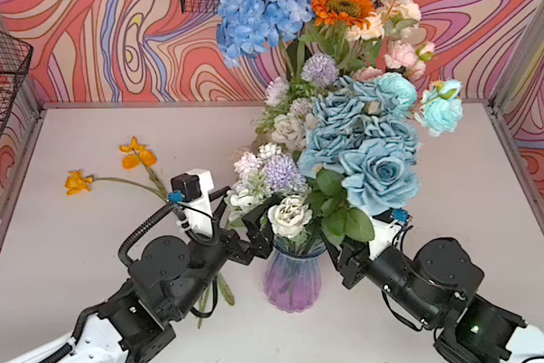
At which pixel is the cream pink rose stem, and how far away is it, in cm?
(401, 18), 85.5 cm
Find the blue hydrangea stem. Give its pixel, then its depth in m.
(252, 17), 0.726 m
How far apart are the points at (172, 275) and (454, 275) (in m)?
0.318
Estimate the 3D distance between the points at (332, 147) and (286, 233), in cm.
14.1
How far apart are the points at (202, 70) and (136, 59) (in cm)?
16.1
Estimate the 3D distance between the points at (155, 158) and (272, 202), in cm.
50.6
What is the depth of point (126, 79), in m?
1.222
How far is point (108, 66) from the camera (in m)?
1.197
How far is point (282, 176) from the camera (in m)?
0.690
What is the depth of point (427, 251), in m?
0.570
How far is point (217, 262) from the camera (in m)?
0.651
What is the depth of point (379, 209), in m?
0.572
